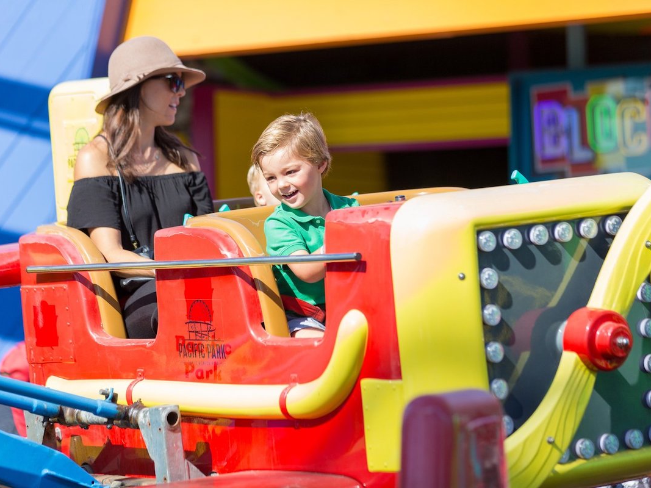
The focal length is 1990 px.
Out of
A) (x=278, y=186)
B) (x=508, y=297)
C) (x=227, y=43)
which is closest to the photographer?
(x=508, y=297)

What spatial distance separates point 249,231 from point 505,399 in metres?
1.28

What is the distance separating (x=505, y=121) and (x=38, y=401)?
10358 mm

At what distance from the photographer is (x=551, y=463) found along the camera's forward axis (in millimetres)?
4496

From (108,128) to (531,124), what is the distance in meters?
7.72

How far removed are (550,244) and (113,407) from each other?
1.37 m

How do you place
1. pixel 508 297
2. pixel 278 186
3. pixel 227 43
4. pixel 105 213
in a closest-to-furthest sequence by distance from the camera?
pixel 508 297 → pixel 278 186 → pixel 105 213 → pixel 227 43

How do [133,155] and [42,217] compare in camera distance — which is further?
[42,217]

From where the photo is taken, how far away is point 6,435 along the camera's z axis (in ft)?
16.2

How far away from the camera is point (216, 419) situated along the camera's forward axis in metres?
5.39

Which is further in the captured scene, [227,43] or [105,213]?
[227,43]

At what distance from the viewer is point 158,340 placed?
5.67m

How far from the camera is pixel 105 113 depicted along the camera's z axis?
7324 mm

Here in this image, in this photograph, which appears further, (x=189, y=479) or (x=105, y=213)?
(x=105, y=213)

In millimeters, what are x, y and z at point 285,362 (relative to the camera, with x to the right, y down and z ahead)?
(-100, 301, 5031)

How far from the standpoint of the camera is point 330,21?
35.9 ft

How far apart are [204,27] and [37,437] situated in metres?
5.69

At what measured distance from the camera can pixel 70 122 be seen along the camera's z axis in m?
8.45

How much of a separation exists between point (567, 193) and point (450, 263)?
51 cm

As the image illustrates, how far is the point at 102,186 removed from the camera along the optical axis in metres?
6.86

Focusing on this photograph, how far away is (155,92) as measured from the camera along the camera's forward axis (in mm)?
7230

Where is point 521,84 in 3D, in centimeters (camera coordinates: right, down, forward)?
(145, -118, 1463)

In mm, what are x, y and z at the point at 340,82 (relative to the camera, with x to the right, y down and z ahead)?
(138, -1458, 17938)
